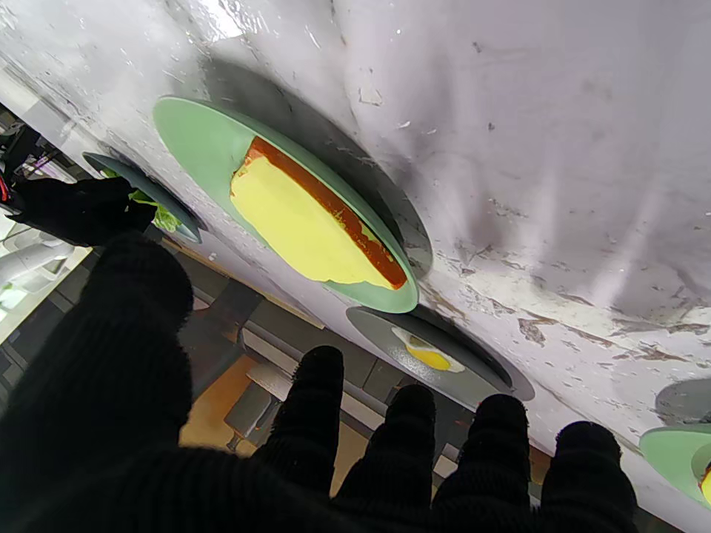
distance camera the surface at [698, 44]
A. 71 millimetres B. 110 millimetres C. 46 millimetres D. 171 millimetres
A
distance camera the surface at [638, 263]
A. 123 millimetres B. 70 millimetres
A
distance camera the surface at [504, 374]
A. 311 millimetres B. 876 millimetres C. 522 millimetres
A
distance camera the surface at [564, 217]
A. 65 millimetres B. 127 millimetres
B
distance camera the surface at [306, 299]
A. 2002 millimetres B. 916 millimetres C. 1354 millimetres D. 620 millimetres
D
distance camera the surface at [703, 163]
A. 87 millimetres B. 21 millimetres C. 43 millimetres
A
